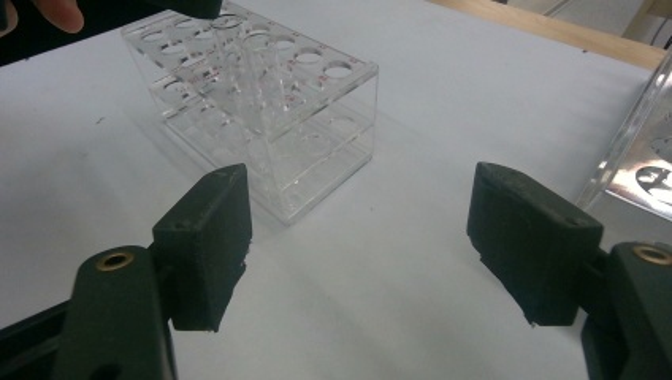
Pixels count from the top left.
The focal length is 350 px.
What's the distance from my viewpoint to the spot at pixel (176,219) in millimeters? Format: JSON
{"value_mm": 74}

What's the distance from my viewpoint to the spot at pixel (57,209) in millimeters? Format: JSON
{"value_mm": 222}

What's the distance from my viewpoint to the spot at pixel (509,72) in millimeters? Format: JSON
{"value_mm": 310}

What's the distance from my viewpoint to the spot at pixel (130,257) in millimeters? Format: JSON
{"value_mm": 70}

